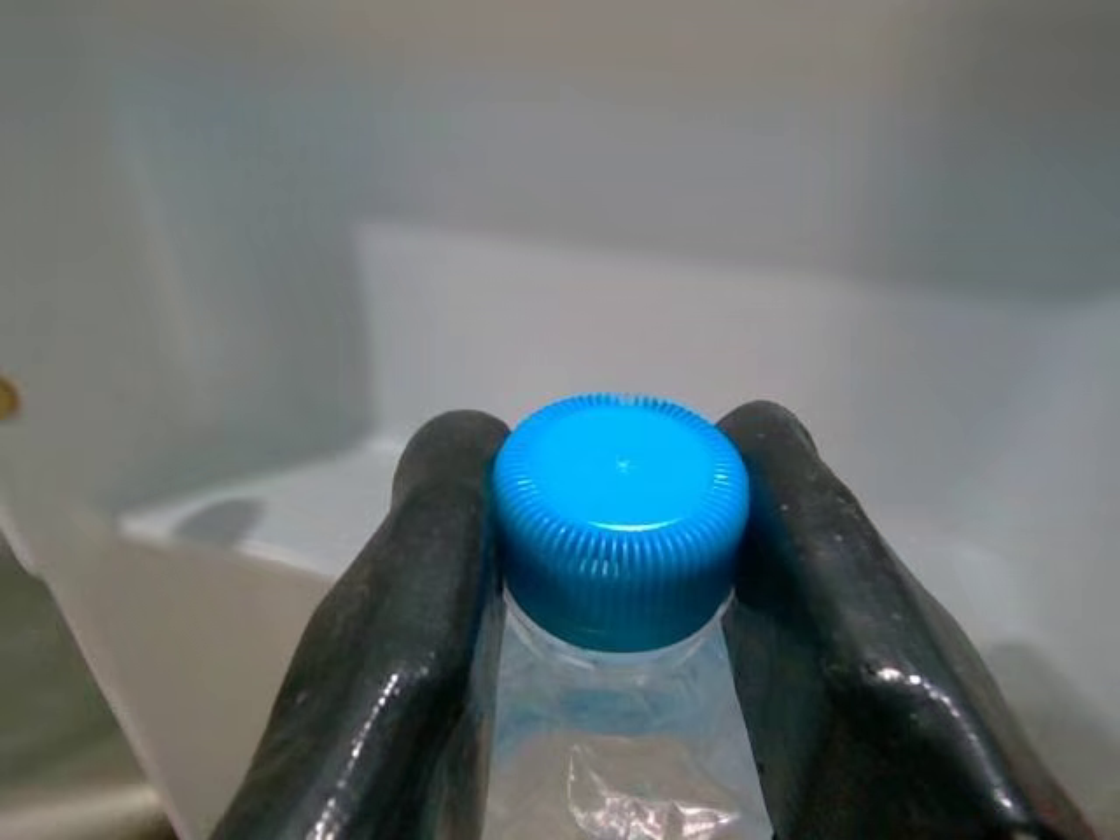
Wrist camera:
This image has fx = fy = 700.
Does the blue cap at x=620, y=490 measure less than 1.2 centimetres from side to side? No
